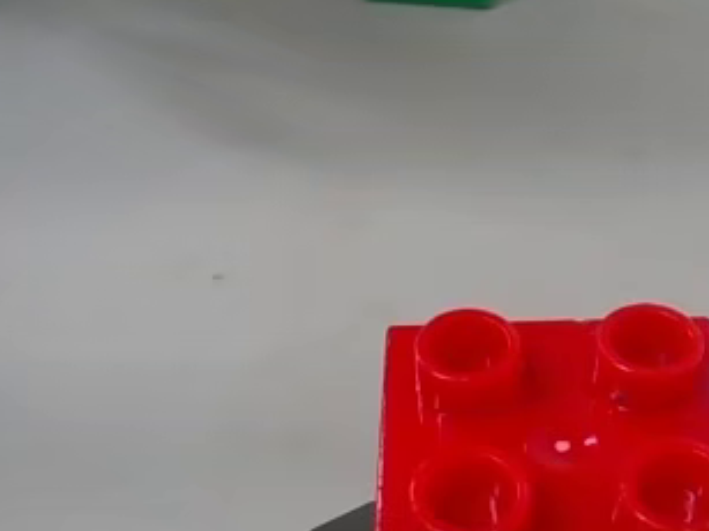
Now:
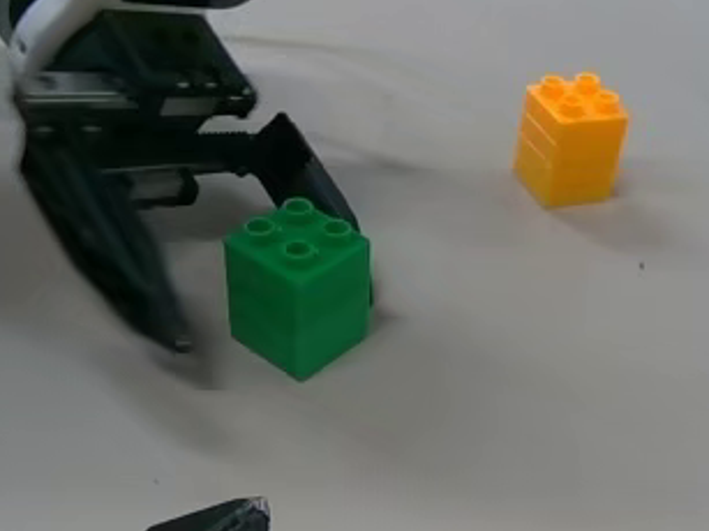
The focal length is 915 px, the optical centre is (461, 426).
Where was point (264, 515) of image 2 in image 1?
on the gripper
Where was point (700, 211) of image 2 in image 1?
out of view
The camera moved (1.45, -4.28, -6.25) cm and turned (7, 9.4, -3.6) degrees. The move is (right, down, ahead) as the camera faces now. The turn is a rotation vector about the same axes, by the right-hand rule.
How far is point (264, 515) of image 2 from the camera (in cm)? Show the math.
Same point in image 1: it moves with the camera, so can't triangulate
Depth by eye ~ 9.9 cm
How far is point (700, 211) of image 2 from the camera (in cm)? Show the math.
Same point in image 1: out of view, so can't triangulate
Depth by eye ~ 38.1 cm
